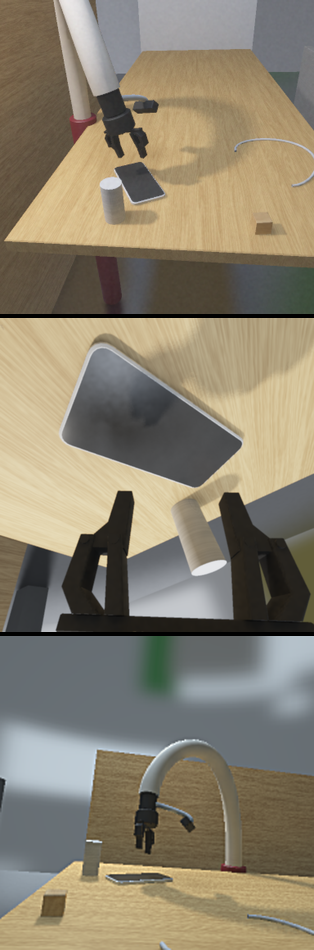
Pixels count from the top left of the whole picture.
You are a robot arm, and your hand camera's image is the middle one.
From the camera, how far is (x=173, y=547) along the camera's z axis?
8.835 feet

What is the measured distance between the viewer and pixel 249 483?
25.3cm

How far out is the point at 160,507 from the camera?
9.59 inches

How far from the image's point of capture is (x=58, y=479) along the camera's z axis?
0.561 feet

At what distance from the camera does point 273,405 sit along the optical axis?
16.9 centimetres

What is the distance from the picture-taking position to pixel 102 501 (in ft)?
0.68

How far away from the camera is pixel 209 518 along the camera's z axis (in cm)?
29.9

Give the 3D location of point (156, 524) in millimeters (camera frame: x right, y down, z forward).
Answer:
(0, 77, 274)

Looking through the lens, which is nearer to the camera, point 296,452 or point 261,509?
point 296,452

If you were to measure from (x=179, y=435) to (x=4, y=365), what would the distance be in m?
0.12

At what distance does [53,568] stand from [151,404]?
110.82 inches

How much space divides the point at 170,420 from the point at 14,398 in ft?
0.35

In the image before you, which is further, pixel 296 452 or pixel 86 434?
pixel 296 452

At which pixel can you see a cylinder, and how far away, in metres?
(197, 538), 0.205 metres

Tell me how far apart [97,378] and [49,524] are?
0.600 ft

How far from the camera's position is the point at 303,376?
155 millimetres

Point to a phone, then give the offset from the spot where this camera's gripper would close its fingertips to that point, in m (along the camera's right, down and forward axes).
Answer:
[143,421], offset (-0.024, -0.057, 0.023)

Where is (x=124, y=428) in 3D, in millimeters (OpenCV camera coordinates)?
(-25, -37, 141)

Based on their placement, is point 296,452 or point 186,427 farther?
point 296,452
